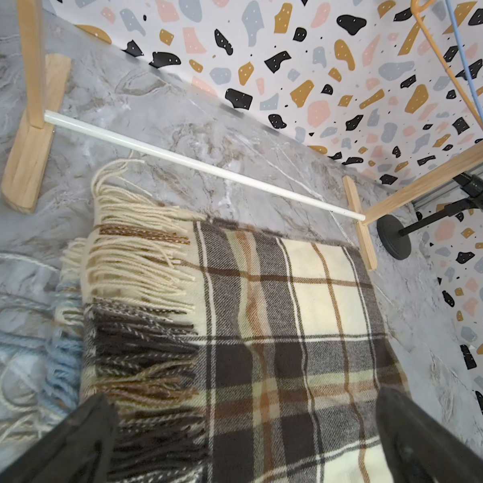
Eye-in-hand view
[request] how far is the fringe at 134,275 away from the gripper tips
[reply] about 19.8 cm
[request] How far must I push the gripper forward so the fingertips line up with the wooden block at 26,163?
[reply] about 22.9 cm
[request] Q: Based on the wrist camera image, which vertical direction must the end effector shift to point directly at the wooden block at 26,163?
[reply] up
[request] Left/right offset of the wooden block at 26,163 with respect to the end effector?
[reply] 22.9 cm left
